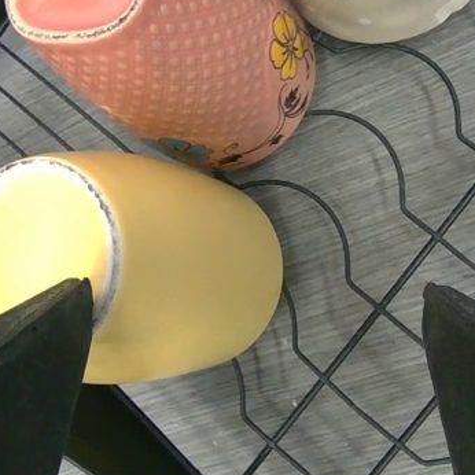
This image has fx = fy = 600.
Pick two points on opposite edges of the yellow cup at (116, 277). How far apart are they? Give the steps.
Physical size ~ 6.7 cm
Edges: (116, 153), (116, 382)
Size in the image = 382 - 153 = 229 px
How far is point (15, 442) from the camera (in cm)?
10.5
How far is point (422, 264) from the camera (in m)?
0.25
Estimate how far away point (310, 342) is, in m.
0.26
